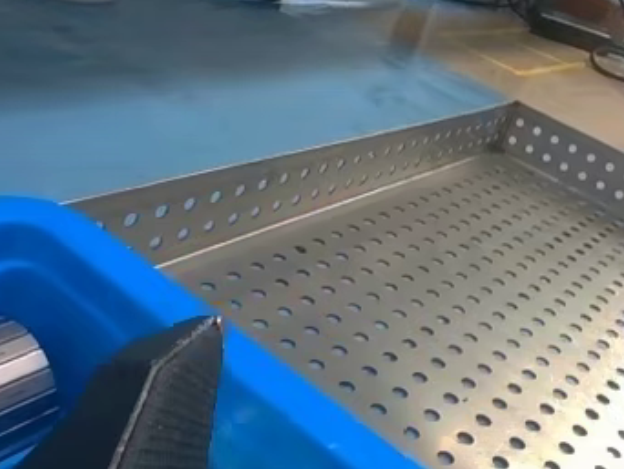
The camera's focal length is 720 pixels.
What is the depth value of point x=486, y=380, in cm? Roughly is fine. 29 cm
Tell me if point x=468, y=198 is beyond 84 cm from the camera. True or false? false
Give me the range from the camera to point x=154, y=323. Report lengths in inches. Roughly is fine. 7 in
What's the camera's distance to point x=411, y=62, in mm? 670 mm
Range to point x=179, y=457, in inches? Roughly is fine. 3 in
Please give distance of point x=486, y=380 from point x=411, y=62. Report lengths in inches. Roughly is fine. 17 in
